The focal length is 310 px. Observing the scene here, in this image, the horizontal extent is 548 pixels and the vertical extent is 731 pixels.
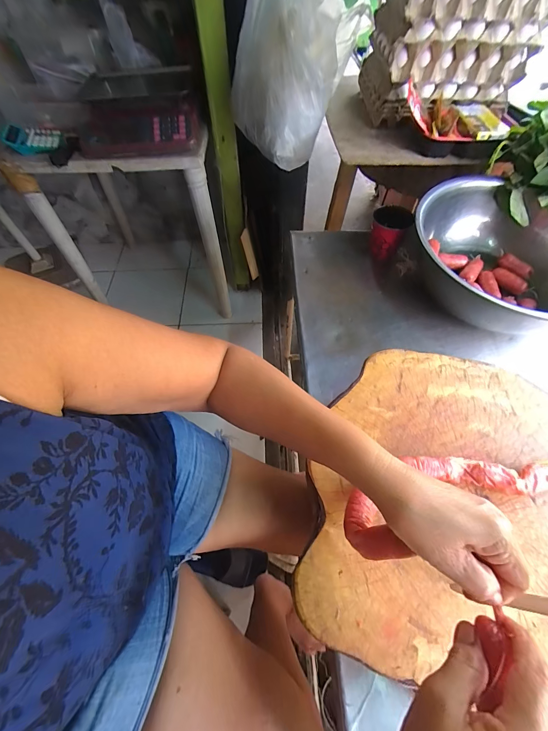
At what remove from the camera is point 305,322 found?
618 millimetres

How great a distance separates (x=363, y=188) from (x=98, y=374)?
2406 millimetres

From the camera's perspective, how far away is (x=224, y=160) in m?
1.052

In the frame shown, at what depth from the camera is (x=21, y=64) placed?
1.049m

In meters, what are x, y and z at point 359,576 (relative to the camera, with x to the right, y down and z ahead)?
(0.088, 0.217, 0.314)

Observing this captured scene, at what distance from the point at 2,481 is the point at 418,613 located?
1.195 feet

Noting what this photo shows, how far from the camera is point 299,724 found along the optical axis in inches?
14.59

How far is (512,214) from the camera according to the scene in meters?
0.642

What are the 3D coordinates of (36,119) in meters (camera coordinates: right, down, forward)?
(-0.782, -0.809, 1.006)

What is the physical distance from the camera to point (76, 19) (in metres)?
0.963

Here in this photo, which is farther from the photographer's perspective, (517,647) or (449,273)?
(449,273)

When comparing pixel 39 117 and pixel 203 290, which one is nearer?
pixel 39 117

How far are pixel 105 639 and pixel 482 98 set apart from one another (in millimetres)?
1100

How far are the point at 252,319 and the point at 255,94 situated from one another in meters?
0.833

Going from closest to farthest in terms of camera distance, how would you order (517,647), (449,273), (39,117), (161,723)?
(517,647) → (161,723) → (449,273) → (39,117)

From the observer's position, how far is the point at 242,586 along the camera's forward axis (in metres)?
0.913

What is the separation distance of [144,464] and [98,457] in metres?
0.084

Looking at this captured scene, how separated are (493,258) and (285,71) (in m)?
0.641

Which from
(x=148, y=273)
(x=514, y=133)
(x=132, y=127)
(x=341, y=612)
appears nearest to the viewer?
(x=341, y=612)

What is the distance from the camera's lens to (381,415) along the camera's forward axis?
405mm

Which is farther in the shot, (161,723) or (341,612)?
(161,723)

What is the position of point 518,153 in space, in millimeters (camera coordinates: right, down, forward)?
(479, -415, 599)

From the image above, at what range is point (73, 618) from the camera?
0.214 metres
